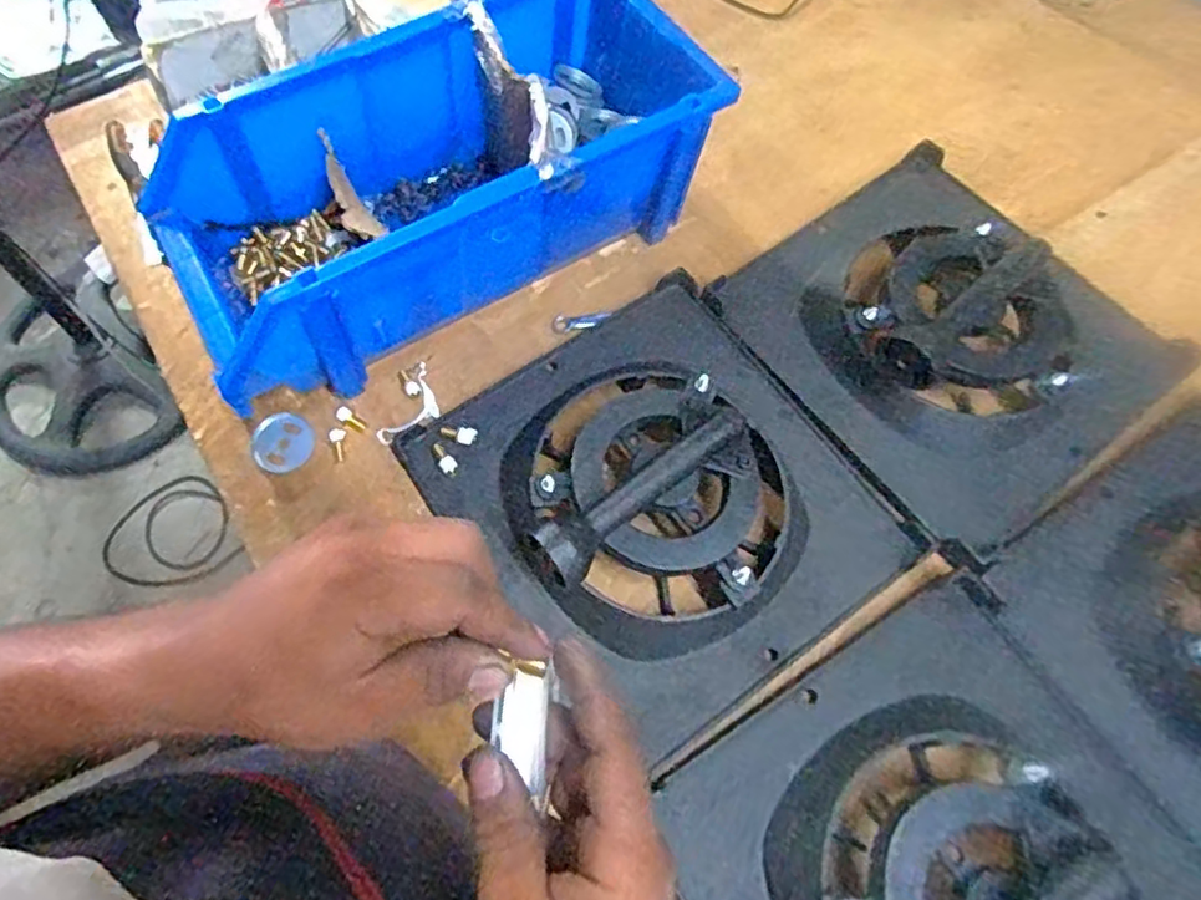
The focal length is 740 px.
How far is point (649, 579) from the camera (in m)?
0.510
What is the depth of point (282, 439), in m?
0.623
